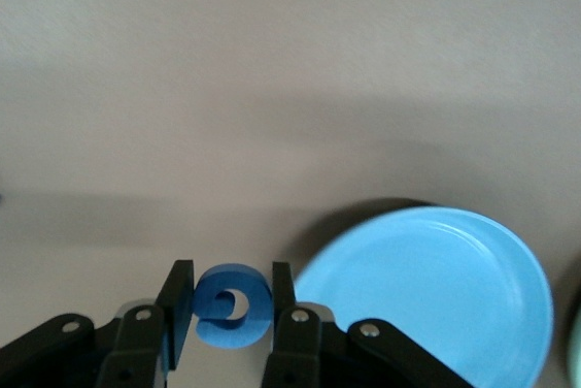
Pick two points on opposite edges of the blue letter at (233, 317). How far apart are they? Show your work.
Physical size ≈ 3.2 cm
Edge pixels: (233, 263), (233, 348)
Size in pixels = 348 - 263 = 85 px
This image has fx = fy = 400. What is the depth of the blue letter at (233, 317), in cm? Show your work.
Depth = focal length * physical size / size in pixels = 400 * 3.2 / 85 = 15.1 cm
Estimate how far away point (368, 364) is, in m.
0.102
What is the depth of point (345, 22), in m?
0.249
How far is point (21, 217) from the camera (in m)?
0.251
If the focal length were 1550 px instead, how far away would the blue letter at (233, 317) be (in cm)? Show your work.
Depth = focal length * physical size / size in pixels = 1550 * 3.2 / 85 = 58.4 cm
